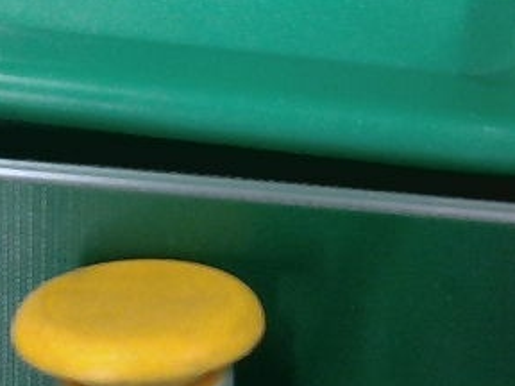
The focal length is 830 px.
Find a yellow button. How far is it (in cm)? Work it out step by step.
Position in the image: (133, 326)
Endpoints: (13, 327), (263, 327)
Apparent size = 263 − 13 = 250 px
Real size ≈ 4.1 cm
Distance from the camera = focal length × real size ÷ apparent size = 830 × 4.1 ÷ 250 = 13.6 cm
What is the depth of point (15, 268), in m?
0.148
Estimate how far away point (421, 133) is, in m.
0.177
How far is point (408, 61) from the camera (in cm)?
19.8
